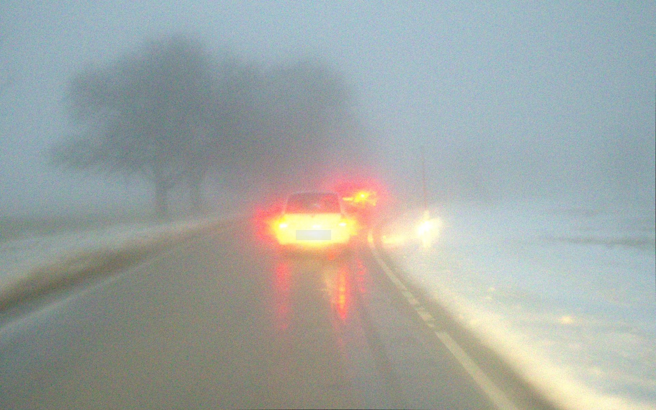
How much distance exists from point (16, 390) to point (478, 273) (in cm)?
1192

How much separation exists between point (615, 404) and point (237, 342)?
15.6ft

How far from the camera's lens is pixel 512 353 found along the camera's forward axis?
10.7 m

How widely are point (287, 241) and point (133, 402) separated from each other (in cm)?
1581

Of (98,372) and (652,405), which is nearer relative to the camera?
(652,405)

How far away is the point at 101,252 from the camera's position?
2463 cm

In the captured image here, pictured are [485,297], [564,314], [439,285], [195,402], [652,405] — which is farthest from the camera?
[439,285]

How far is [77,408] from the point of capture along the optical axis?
783 cm

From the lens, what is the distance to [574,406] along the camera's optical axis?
801 centimetres

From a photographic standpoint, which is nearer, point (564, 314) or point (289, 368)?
point (289, 368)

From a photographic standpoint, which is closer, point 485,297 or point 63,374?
point 63,374

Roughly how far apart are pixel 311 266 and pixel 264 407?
1590cm

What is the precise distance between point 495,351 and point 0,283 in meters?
8.65

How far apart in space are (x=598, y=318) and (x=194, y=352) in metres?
4.67

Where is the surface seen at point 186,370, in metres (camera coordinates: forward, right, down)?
(9.54, -1.14, 1.37)

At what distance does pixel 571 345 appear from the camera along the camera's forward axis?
34.4 ft

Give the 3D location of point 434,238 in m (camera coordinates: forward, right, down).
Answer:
(23.98, 2.23, 0.77)

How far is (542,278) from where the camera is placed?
62.1 feet

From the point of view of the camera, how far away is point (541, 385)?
9054 millimetres

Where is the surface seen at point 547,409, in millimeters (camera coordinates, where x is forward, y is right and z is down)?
(8028, 1521, 1422)

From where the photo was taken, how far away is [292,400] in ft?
27.4

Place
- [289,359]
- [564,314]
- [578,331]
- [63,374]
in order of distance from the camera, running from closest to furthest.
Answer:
1. [63,374]
2. [289,359]
3. [578,331]
4. [564,314]

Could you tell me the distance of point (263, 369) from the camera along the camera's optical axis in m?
9.70
